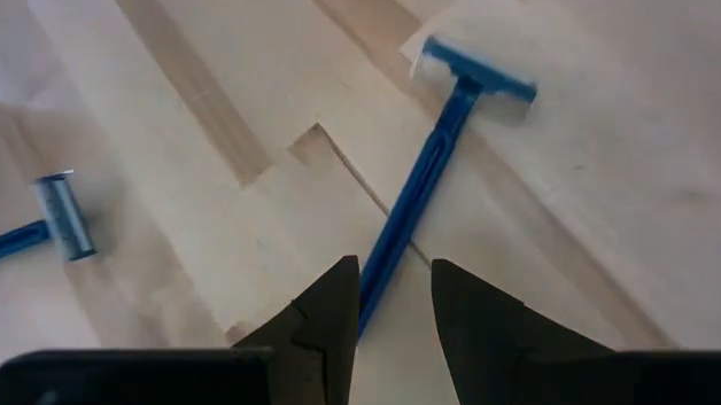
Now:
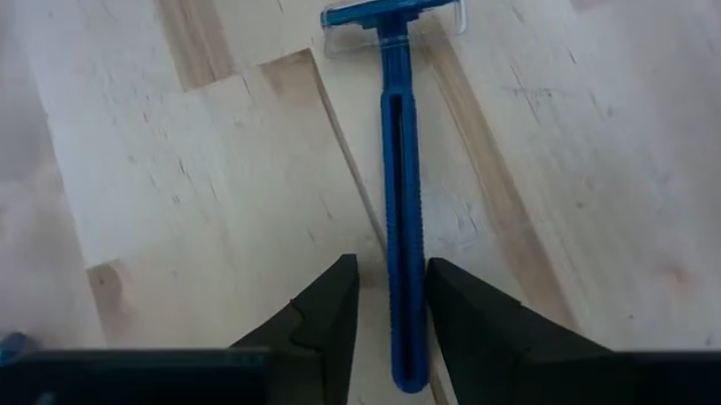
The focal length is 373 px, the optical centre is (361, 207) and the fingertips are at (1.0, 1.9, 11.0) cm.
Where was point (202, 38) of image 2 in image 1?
[243, 146]
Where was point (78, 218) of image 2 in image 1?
[207, 299]
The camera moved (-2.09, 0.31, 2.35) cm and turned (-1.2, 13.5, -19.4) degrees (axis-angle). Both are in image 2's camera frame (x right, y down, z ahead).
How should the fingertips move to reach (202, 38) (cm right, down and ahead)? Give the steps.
In image 1: (243, 146)
Lens distortion: small
Corrected for the turn = (243, 146) rotated by (1.2, -13.5, 19.4) degrees = (170, 76)
Parallax in y = 76 - 38 = 38 px
Pixels from centre = 76 - 207 = -131 px
Depth = (focal length * move down - pixels from centre * move ahead) / parallax = (373 * 0.31 - (-131) * 2.35) / 38 = (115.63 - (-307.85)) / 38 = 423.48 / 38 = 11.1 cm
Right of the camera = (x - centre x) * depth / focal length = (202 - 361) * 11.1 / 373 = -4.7 cm
Down from the camera = (y - centre y) * depth / focal length = (38 - 207) * 11.1 / 373 = -5.0 cm
From the fingertips = (right, down, depth) - fingertips = (-4.7, -5.0, 11.1) - (1.0, 1.9, 11.0) = (-5.7, -6.9, 0.1) cm
Would closing now pinch that exact spot? no
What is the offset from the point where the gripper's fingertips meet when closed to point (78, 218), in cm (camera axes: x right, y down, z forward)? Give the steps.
In image 1: (207, 299)
Lens distortion: small, but the shift is too small to rely on once the turn is undone
Estimated depth: about 10.3 cm
Right of the camera = (x - centre x) * depth / focal length = (78 - 361) * 10.3 / 373 = -7.8 cm
Down from the camera = (y - centre y) * depth / focal length = (218 - 207) * 10.3 / 373 = 0.3 cm
From the fingertips = (right, down, depth) - fingertips = (-7.8, 0.3, 10.3) - (1.0, 1.9, 11.0) = (-8.8, -1.6, -0.7) cm
Would closing now pinch that exact spot? no
